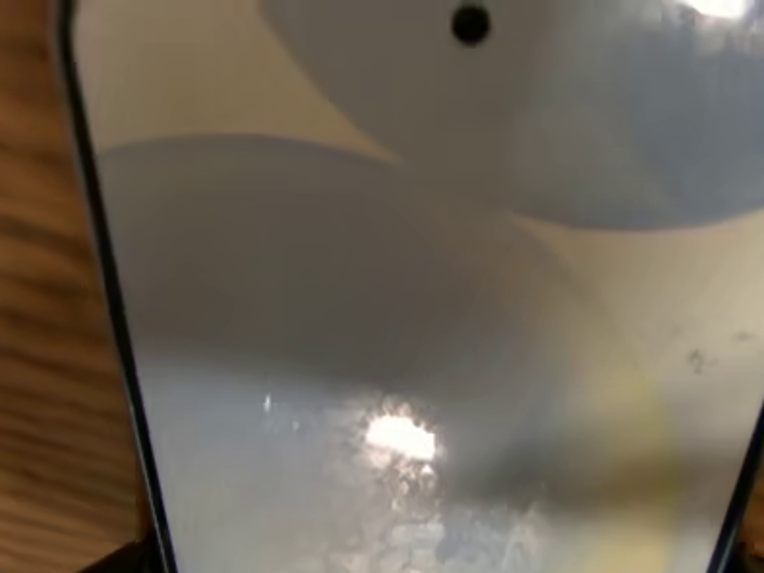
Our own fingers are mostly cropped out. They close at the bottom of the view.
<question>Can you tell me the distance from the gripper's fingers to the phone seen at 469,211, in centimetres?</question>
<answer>5.7 cm</answer>
